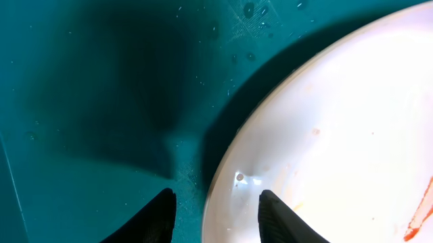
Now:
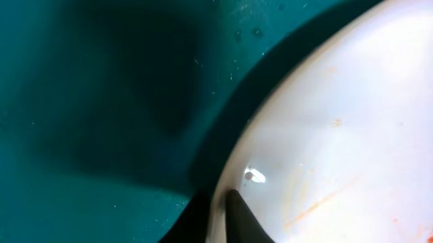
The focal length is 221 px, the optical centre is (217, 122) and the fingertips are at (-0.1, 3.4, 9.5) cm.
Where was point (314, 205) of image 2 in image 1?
[299, 204]
